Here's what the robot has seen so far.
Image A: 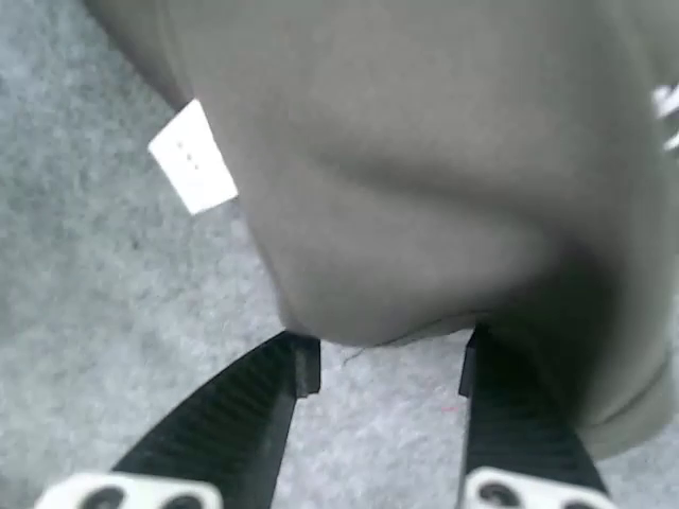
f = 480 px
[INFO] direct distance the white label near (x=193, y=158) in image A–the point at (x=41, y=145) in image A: 41 mm
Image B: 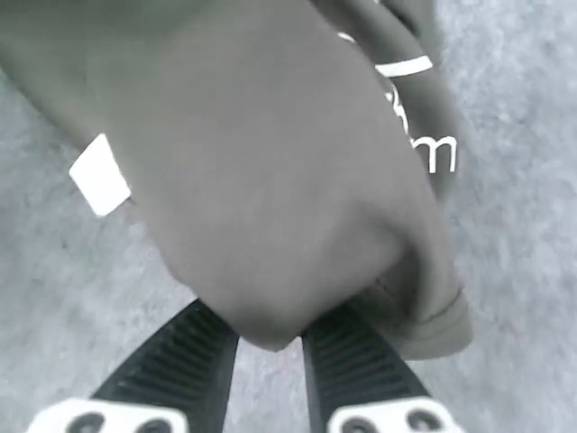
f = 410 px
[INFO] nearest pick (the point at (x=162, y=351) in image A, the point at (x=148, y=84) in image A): the point at (x=148, y=84) in image A
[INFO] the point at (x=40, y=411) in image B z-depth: 210 mm
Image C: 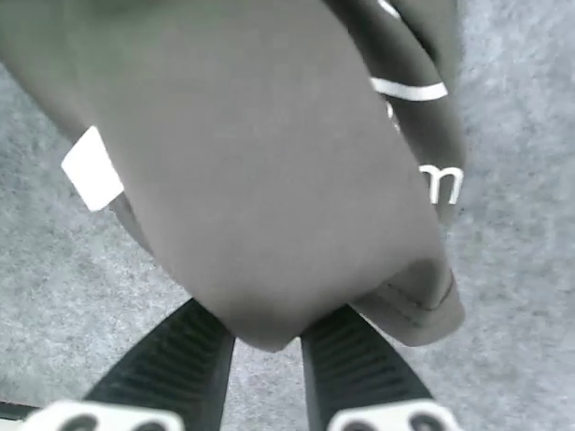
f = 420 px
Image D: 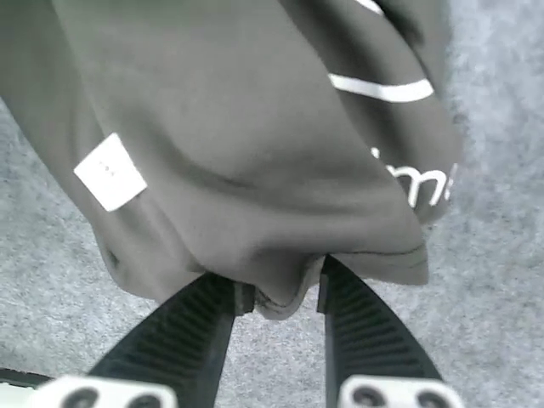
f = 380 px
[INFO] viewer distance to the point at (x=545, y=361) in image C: 204 mm
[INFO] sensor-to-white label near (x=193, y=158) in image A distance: 126 mm
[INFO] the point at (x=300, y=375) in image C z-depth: 218 mm
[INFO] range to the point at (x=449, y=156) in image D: 130 mm
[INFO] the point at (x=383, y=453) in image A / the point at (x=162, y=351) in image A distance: 87 mm
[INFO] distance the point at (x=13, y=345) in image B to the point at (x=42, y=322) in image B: 22 mm
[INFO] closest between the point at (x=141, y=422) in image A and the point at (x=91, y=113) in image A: the point at (x=91, y=113) in image A
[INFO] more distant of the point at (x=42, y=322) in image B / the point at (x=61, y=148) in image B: the point at (x=42, y=322) in image B
